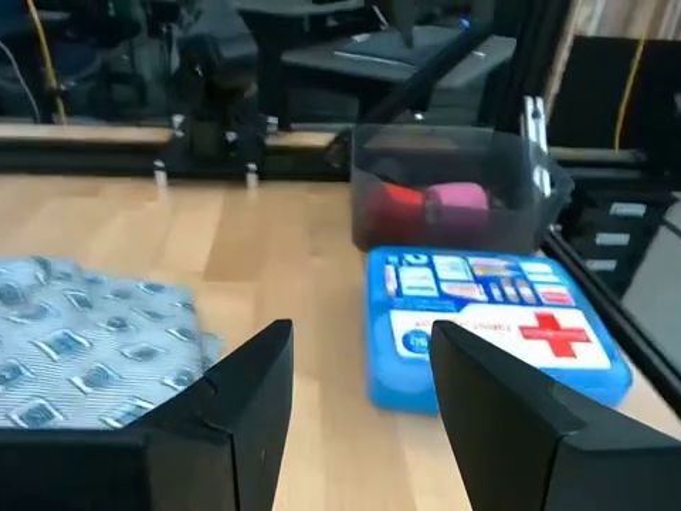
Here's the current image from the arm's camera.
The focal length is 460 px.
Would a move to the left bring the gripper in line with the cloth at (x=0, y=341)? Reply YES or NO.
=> YES.
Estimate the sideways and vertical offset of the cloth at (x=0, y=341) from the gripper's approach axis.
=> Left 17.5 centimetres / down 6.5 centimetres.
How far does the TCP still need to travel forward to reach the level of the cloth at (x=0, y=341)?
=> 11.1 centimetres.
